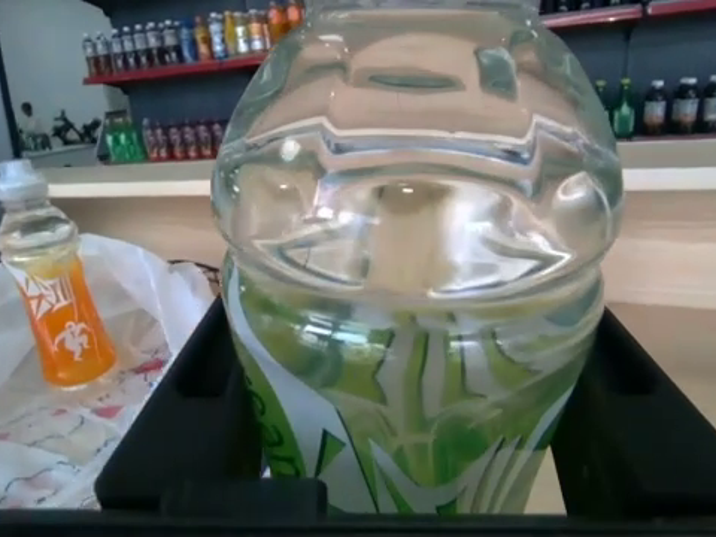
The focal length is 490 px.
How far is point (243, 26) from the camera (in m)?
1.80
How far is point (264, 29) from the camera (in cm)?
179.6
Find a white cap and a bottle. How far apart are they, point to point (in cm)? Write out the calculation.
White cap: pixel (18, 184), depth ≈ 42.2 cm
Bottle: pixel (35, 239), depth ≈ 42.8 cm
Offset in the image plane ≈ 4.9 cm
Depth offset = 42.8 − 42.2 = 0.6 cm
Distance = √(offset in the image plane² + depth offset²) = √(4.9² + 0.6²) = 4.9 cm
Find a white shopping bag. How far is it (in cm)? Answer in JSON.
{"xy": [2, 442], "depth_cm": 42.3}
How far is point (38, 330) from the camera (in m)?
0.46
